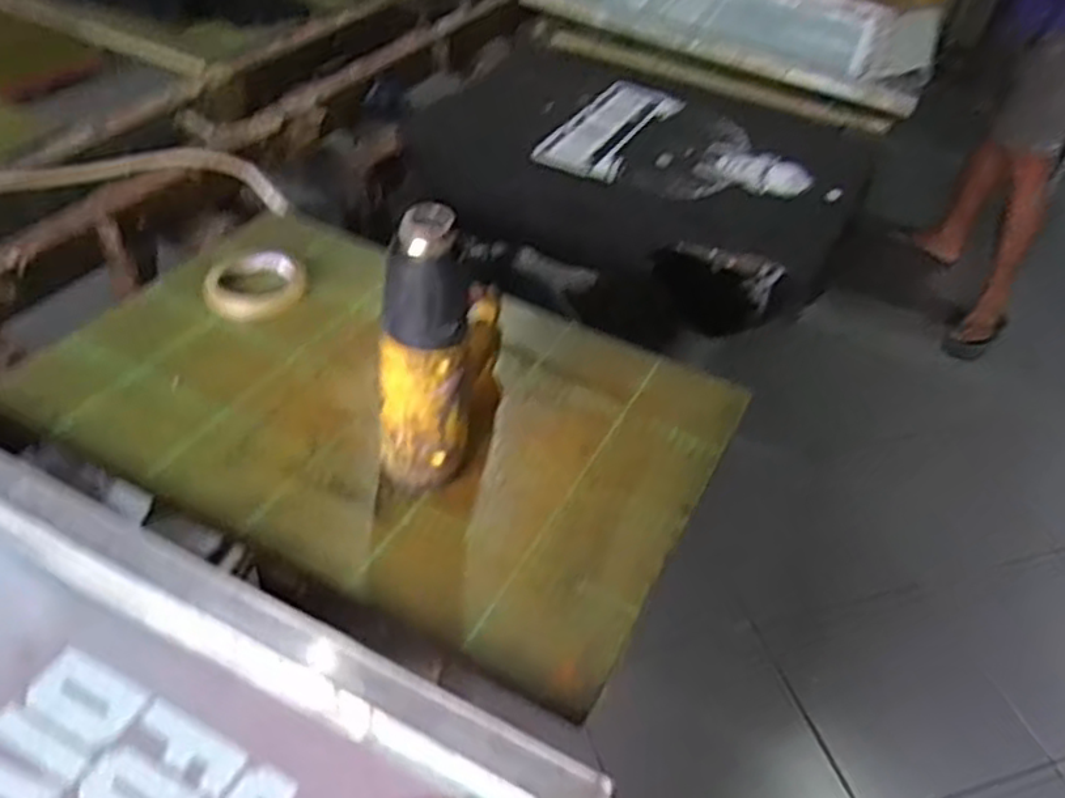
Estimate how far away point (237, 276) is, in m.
0.923
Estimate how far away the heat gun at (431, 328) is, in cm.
74.6
